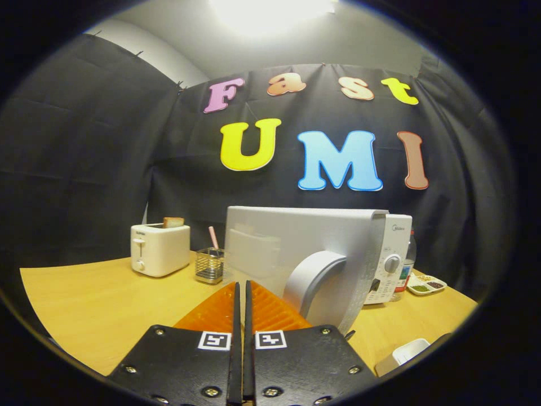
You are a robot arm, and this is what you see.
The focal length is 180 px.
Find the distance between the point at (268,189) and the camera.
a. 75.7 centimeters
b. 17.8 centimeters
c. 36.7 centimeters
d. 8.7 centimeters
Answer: a
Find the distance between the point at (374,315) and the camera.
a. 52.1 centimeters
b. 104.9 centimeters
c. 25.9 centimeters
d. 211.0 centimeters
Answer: c
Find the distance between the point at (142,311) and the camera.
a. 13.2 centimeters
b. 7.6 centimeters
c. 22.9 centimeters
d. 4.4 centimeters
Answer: c
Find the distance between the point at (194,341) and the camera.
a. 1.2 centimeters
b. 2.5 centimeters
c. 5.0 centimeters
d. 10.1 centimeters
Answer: c
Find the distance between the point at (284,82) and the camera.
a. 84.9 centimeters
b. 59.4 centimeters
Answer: a
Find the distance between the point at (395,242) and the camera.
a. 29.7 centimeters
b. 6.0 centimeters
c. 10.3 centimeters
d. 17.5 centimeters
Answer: a
